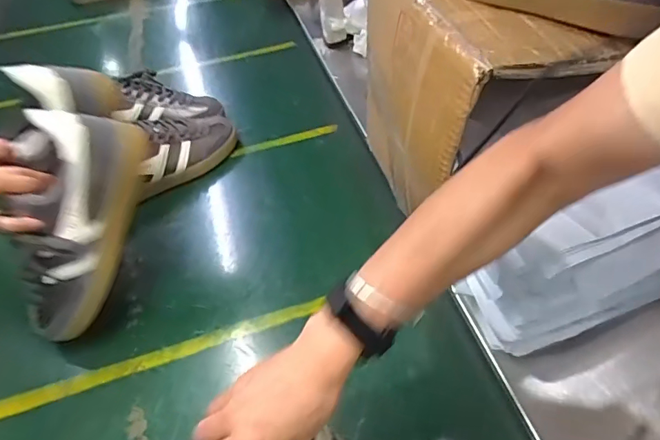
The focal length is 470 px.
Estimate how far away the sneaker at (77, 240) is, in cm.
51.9
